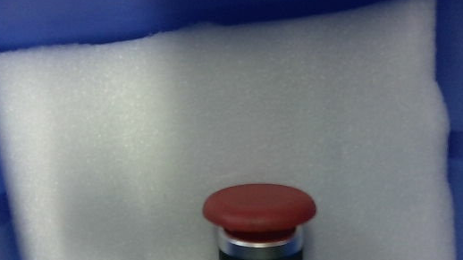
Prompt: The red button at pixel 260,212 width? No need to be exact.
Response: 4cm

